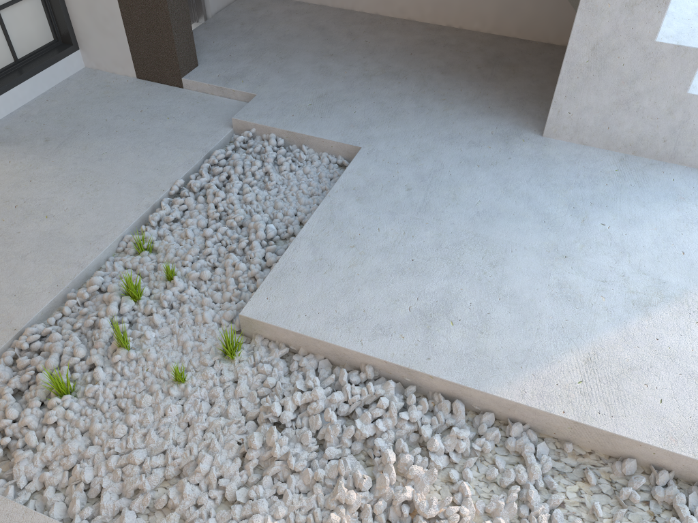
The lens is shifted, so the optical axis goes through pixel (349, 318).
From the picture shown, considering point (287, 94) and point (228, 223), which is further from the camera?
point (287, 94)

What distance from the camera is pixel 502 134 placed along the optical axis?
297 centimetres

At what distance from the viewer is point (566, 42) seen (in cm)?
369

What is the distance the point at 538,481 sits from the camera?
1.79 meters

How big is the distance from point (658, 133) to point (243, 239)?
6.36 feet

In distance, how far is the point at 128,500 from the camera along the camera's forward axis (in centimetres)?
174

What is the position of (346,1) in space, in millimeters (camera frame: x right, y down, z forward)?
(-16, -2126, 4028)

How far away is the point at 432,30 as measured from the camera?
384cm

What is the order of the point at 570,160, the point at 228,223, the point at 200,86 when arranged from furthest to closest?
the point at 200,86, the point at 570,160, the point at 228,223

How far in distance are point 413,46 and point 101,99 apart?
1.84 m

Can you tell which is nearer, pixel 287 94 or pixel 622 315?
pixel 622 315

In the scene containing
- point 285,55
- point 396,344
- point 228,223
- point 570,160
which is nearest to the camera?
point 396,344

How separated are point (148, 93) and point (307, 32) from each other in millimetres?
1114

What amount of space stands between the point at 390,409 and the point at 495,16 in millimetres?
2957

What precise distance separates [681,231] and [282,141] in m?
1.84

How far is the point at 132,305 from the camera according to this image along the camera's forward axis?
7.30 ft

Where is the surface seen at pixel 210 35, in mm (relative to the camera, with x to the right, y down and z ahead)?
(-857, -1761, 3737)

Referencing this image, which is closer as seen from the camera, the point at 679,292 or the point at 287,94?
the point at 679,292

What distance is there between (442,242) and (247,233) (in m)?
0.82

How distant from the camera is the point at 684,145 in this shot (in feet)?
8.99

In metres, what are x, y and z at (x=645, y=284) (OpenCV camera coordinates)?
(1.11, -0.12, 2.24)

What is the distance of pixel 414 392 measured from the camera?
203cm

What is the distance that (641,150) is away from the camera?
2831 mm
